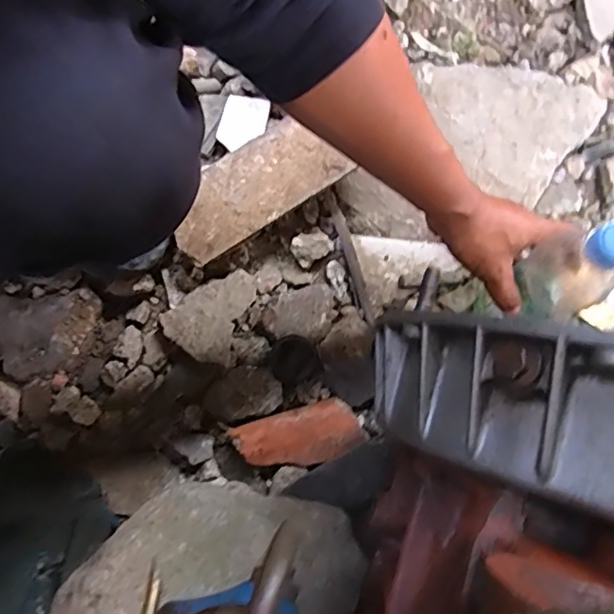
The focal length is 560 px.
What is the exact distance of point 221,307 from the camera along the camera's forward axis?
0.595 m

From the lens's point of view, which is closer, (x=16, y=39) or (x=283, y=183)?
(x=16, y=39)

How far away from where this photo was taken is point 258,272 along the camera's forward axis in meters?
0.624

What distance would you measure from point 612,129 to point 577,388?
0.567m

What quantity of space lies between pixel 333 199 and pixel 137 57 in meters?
0.415

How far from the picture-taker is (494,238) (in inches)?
18.06

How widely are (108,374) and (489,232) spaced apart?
411 mm

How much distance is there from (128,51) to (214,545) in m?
0.317

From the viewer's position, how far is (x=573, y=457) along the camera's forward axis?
0.743 ft

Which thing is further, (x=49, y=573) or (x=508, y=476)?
(x=49, y=573)

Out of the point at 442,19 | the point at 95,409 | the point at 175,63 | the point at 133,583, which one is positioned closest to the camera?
the point at 175,63

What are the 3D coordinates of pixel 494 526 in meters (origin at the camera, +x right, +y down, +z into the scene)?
(0.083, 0.097, 0.246)

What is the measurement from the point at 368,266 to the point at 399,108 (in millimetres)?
288

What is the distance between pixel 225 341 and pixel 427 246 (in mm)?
249

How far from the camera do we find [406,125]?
36.8cm

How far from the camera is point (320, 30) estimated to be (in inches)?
11.91

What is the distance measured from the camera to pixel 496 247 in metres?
0.462

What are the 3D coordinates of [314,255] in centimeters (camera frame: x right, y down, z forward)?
(0.8, -5.7, 61.9)

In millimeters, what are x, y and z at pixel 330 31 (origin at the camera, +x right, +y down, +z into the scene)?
(13, -150, 306)

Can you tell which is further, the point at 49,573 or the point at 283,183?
the point at 283,183

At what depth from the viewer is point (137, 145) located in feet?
0.781

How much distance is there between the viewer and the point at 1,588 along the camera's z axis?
486mm

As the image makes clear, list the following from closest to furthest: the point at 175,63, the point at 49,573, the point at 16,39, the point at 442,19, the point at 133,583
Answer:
the point at 16,39, the point at 175,63, the point at 133,583, the point at 49,573, the point at 442,19
